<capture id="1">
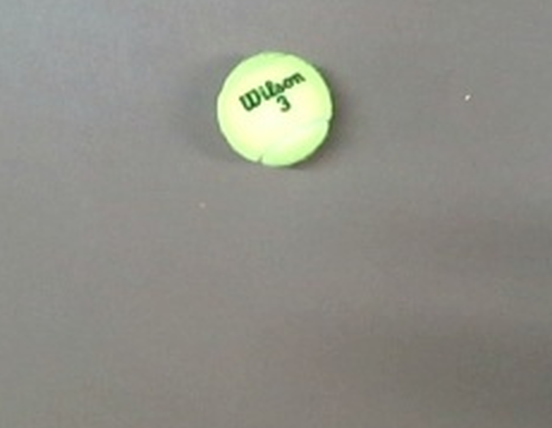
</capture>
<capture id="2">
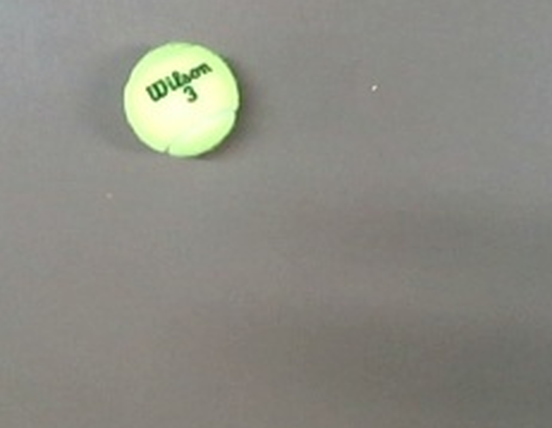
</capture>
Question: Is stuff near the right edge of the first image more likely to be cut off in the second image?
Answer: No

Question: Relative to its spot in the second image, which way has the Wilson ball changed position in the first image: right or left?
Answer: Right

